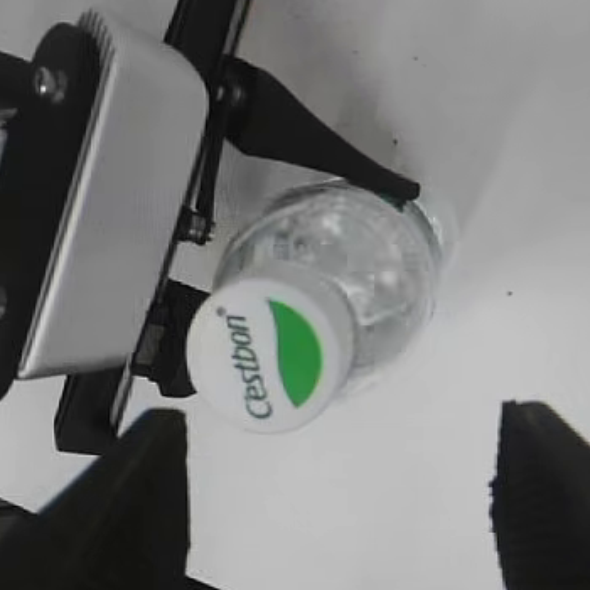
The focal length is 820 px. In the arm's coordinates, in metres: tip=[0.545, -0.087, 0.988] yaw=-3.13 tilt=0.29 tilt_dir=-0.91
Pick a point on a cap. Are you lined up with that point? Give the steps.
Cap: at (270, 354)
Spot straight below the gripper: (410, 304)
Gap right in the image: about -0.020 m
Gap up in the image: about 0.007 m (measured parallel to the ground, though from here the point appears below the landing spot)
Image right, in the arm's axes = (cos(yaw), sin(yaw)) = (cos(-3.13), sin(-3.13)) = (-1.000, -0.012)
Image up, in the arm's axes = (-sin(yaw), cos(yaw)) = (0.012, -1.000)
Move = gap right * image right + gap up * image up = -0.020 * (-1.000, -0.012) + 0.007 * (0.012, -1.000) = (0.020, -0.007) m
New position = tip + move = (0.545, -0.087) + (0.020, -0.007) = (0.565, -0.094) m
Length of the move = sqrt(0.020^2 + (-0.007)^2) = 0.021 m
Lined up (within 0.02 m)? 0.021 >= 0.02, so no
